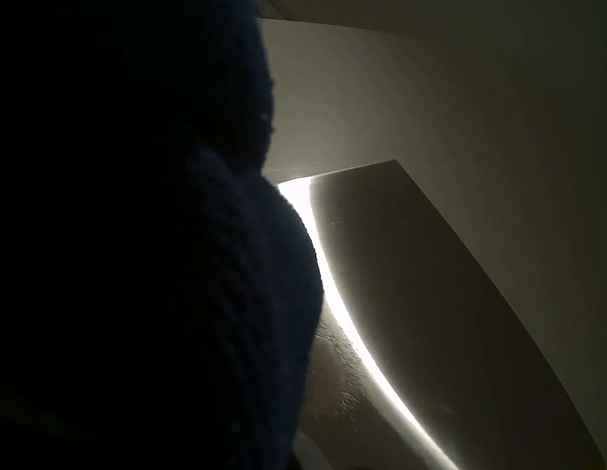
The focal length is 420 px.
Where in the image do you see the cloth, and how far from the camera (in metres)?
(88, 224), 0.051 metres

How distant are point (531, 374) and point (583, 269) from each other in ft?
1.146

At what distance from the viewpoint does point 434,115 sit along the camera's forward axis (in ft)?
2.060

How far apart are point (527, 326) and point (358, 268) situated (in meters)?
0.226

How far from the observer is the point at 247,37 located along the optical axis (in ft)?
0.195

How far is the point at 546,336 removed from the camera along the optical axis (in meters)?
0.408

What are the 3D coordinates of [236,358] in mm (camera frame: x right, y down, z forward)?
(-9, 17, 54)

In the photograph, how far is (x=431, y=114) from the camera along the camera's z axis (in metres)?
0.620

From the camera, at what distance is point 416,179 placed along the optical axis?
0.470 metres

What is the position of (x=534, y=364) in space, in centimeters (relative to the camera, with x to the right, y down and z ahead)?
(17.5, 9.3, 31.1)

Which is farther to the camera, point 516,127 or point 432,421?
point 516,127

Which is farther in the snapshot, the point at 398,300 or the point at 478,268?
the point at 478,268

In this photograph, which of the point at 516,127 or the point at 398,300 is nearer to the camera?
the point at 398,300

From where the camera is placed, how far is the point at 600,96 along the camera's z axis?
1041mm

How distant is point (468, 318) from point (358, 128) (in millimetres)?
264

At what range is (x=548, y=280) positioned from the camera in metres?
0.486

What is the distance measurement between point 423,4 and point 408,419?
1375mm

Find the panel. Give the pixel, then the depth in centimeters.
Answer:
[440, 340], 27.0 centimeters

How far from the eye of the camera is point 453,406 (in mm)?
243
